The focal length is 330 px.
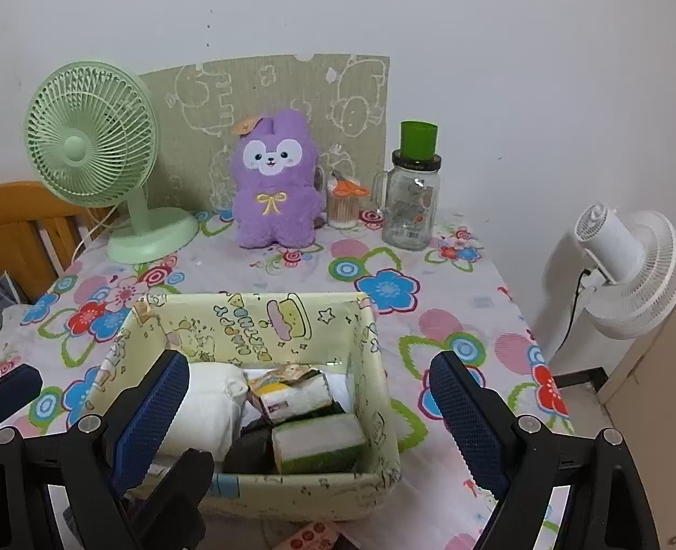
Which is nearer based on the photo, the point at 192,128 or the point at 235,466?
the point at 235,466

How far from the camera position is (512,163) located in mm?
557

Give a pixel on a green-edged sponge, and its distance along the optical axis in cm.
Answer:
(317, 442), 17.6 cm

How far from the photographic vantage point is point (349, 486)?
0.464 ft

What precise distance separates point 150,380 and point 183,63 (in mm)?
566

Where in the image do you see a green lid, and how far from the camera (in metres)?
(419, 141), 0.410 metres

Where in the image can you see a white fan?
[629,267]

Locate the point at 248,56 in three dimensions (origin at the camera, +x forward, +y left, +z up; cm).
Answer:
(44.4, 14.0, 35.7)

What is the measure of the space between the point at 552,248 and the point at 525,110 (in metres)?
0.336

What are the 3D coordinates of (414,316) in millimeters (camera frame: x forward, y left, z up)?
(381, -90, -48)

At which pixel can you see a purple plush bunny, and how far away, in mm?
(276, 181), 459 mm

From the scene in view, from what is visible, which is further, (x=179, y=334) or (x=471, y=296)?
(x=471, y=296)

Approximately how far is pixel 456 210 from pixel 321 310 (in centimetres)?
45.9

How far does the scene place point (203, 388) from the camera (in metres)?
0.247

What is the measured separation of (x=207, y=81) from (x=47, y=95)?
10.96 inches

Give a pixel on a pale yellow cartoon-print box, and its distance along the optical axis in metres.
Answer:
[368, 343], 0.223 metres

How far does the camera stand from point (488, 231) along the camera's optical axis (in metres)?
0.644

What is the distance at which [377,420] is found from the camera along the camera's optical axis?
0.585 feet

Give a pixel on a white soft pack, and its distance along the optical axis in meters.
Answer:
(204, 407), 0.231 meters

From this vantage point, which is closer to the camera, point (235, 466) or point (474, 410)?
point (474, 410)

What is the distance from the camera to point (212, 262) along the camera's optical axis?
462 mm

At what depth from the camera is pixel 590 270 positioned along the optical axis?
0.532 metres

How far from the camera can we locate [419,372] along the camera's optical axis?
0.316m
